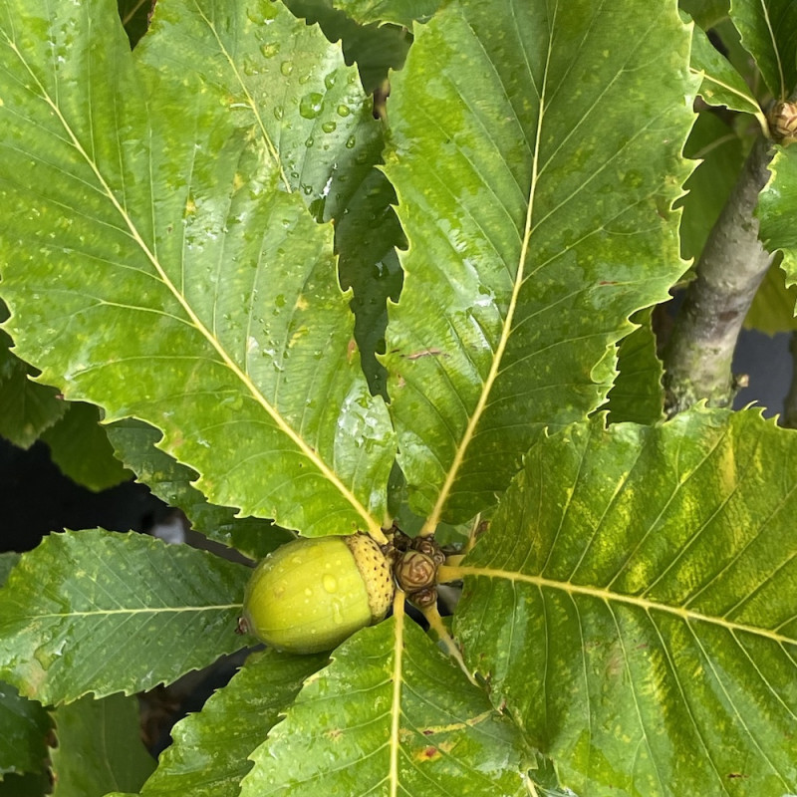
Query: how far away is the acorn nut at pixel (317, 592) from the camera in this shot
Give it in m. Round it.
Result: 0.21
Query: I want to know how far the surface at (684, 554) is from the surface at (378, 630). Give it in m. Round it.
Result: 0.05
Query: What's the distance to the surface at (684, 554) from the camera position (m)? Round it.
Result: 0.19
